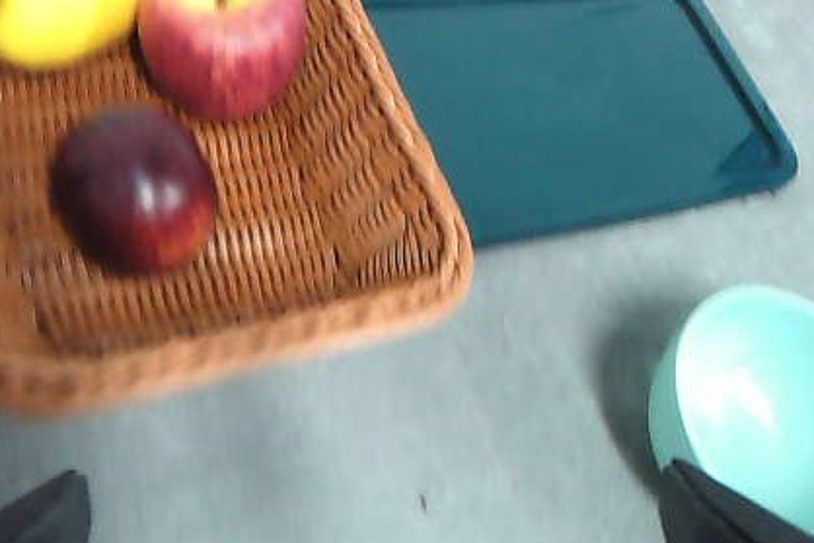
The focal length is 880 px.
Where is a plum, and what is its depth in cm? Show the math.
Pixel: (139, 183)
Opposite edges: (93, 117), (174, 267)
Size in pixels = √((174 - 93)² + (267 - 117)²) = 170 px
True size ≈ 6.2 cm
Depth = focal length × true size / size in pixels = 880 × 6.2 / 170 = 32.1 cm
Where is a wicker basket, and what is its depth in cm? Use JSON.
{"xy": [386, 269], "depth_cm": 36.8}
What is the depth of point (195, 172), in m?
0.325
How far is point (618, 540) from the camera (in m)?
0.385
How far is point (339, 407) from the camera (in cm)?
37.2
